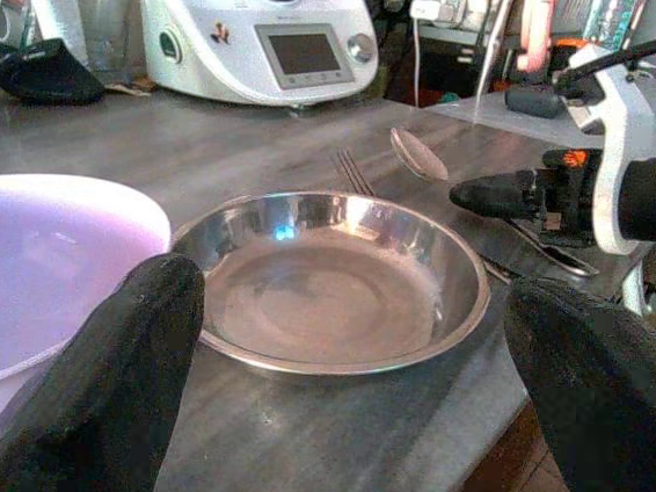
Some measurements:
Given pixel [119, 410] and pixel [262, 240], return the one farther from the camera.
pixel [262, 240]
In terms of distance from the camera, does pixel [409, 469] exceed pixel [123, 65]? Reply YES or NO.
NO
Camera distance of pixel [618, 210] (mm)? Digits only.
249
